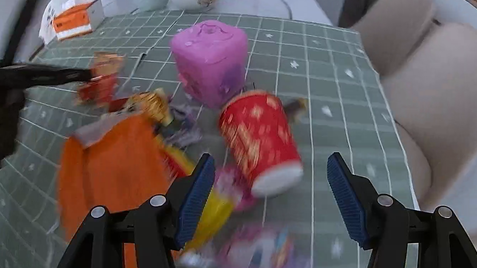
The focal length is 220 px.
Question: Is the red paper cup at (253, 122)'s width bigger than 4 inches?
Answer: Nope

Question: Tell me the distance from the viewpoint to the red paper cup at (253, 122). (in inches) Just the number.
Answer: 7.9

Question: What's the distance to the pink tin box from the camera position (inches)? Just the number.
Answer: 9.1

